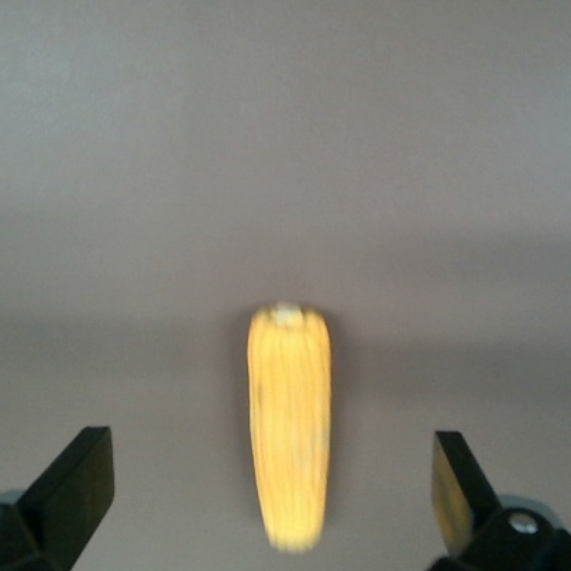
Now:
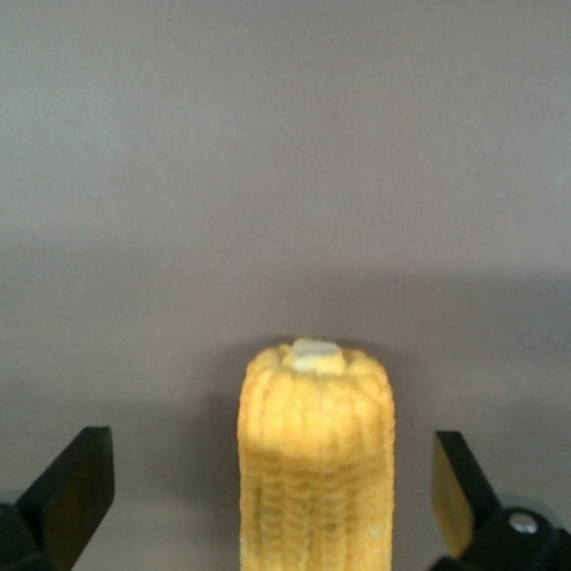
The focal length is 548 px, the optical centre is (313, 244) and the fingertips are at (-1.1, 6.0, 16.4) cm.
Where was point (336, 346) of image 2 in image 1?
[296, 309]
